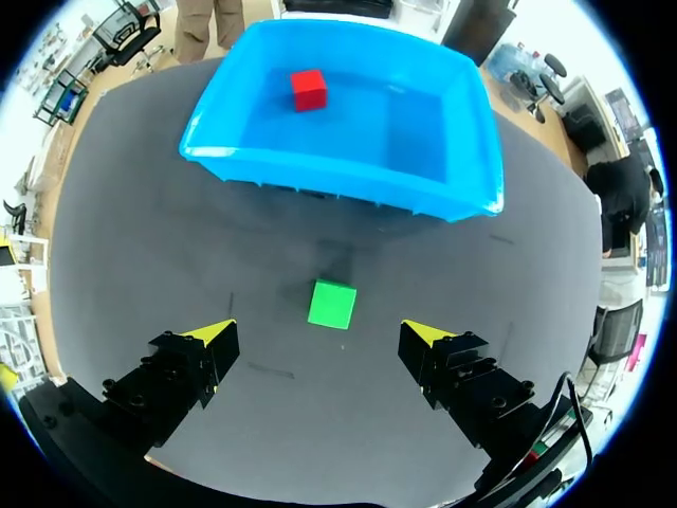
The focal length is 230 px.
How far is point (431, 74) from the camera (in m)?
0.164
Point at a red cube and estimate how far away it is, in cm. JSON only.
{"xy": [308, 89], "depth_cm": 16.2}
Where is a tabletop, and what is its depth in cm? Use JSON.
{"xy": [138, 243], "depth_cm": 18.1}
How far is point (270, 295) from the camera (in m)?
0.182
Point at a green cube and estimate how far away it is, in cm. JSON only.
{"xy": [332, 305], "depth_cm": 15.3}
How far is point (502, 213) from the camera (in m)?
0.187
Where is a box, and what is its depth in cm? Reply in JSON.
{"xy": [316, 168], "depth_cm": 11.9}
